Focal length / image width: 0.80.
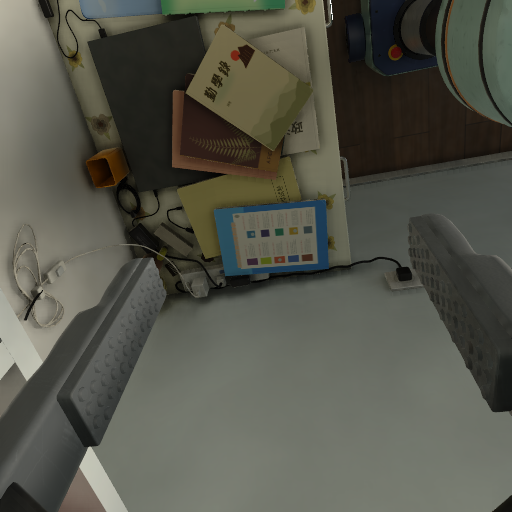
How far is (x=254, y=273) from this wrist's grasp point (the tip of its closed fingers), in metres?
1.013

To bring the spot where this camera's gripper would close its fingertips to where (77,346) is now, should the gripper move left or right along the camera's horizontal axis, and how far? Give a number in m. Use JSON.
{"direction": "left", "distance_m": 0.049}

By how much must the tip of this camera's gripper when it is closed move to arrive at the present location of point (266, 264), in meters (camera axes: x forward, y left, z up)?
(0.996, -0.021, -0.022)

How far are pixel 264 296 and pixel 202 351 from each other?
0.803ft

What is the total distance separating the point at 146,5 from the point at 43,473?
1.017m

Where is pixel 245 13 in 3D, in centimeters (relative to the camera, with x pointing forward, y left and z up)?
(89.0, 2.2, 51.9)

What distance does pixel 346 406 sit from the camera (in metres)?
0.763

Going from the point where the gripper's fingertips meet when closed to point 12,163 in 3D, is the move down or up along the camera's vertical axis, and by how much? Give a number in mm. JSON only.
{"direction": "up", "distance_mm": 167}

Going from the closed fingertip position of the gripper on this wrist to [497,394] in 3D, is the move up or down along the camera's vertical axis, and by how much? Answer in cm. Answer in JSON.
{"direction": "down", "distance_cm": 2.5}

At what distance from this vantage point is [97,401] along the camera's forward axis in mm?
93

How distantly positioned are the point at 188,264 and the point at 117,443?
526 mm

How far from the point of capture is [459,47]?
2.171 feet

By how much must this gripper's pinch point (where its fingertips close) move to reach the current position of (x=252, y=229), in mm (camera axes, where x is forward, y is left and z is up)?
(949, 17, 70)

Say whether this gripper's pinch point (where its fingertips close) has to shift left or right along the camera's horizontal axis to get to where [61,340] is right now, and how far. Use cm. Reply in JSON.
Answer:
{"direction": "left", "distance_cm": 5.5}

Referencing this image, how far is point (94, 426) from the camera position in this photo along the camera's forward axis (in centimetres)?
9.1

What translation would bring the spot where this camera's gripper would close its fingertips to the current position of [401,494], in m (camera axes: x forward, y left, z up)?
(0.471, -0.204, -0.347)

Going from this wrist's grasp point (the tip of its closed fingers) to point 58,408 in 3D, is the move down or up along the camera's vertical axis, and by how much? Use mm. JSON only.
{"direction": "down", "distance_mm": 30}

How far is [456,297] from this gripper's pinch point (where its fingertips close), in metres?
0.057

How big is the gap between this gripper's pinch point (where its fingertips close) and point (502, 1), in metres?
0.592

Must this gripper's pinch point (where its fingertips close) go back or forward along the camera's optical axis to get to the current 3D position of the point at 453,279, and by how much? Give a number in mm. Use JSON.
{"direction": "back", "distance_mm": 42}
